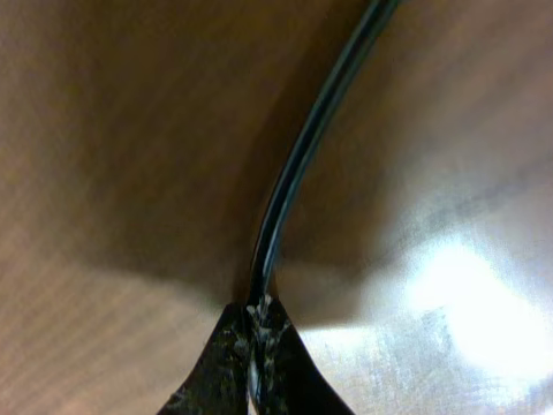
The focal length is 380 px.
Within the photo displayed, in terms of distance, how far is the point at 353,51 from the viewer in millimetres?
70

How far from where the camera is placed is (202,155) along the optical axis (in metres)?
0.081

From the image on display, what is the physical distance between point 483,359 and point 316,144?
0.068 meters

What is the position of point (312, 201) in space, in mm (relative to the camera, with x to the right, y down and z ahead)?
(8, -1, 82)

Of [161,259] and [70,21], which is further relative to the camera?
[161,259]

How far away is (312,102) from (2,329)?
0.371ft

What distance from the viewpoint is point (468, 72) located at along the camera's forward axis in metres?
0.071

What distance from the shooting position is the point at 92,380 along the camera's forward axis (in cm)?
11.2

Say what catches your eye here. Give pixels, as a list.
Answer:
- black cable [313,138]

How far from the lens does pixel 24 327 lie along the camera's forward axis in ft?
0.351

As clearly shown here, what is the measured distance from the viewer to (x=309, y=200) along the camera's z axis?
82mm

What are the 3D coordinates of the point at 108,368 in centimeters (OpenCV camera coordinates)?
(-5.1, 4.9, 11.0)

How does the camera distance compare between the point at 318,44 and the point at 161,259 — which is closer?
the point at 318,44

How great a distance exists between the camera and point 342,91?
73 millimetres

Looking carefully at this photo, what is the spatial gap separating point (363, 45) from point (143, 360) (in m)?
0.100

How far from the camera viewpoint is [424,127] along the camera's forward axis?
0.075 metres

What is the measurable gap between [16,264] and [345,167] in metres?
0.092
